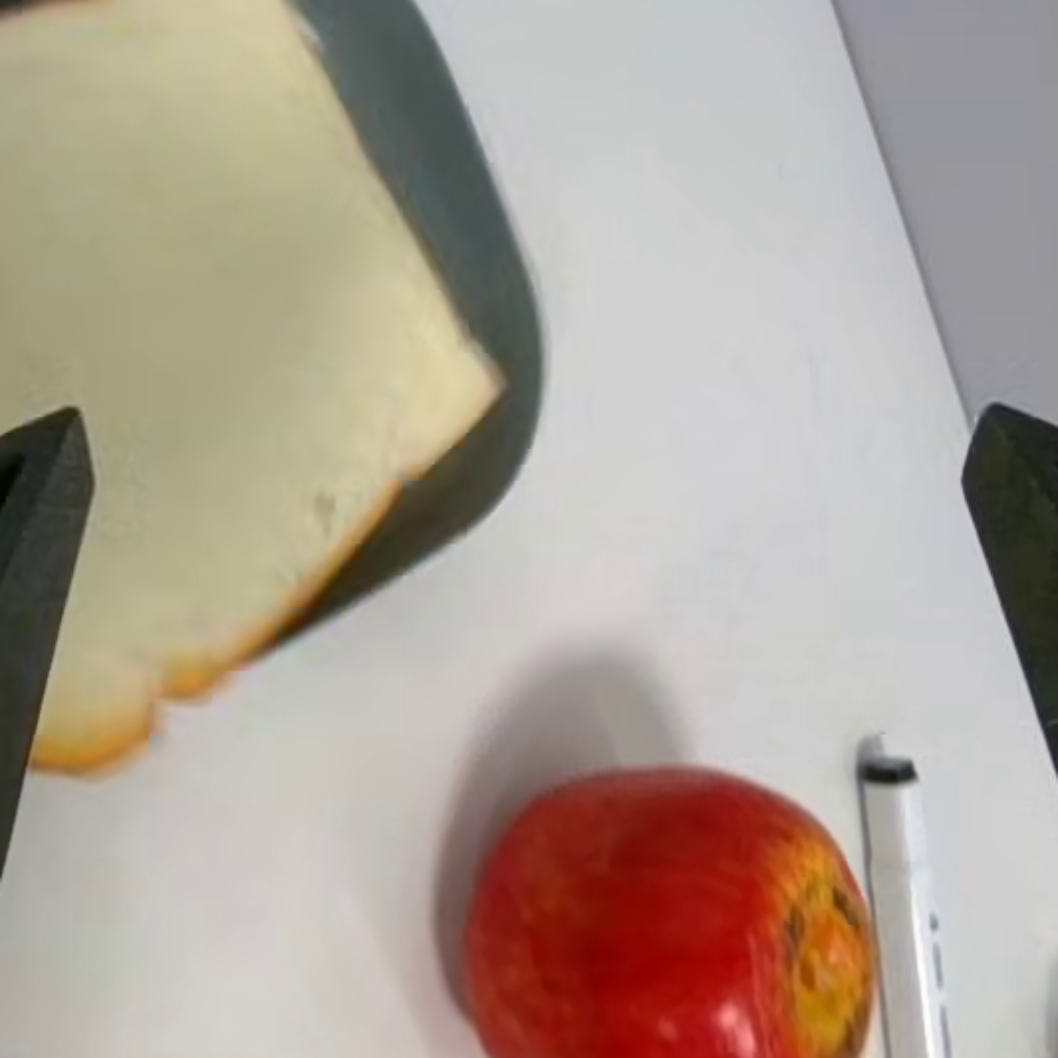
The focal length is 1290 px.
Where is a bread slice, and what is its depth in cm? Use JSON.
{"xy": [84, 320], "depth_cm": 19.8}
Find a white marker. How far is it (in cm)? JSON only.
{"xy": [912, 973], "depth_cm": 36.7}
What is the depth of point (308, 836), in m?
0.263
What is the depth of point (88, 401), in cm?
19.6
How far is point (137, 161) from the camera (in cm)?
20.8
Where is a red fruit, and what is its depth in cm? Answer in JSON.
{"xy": [660, 963], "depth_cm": 24.0}
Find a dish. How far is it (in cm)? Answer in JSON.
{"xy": [433, 157], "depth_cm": 27.2}
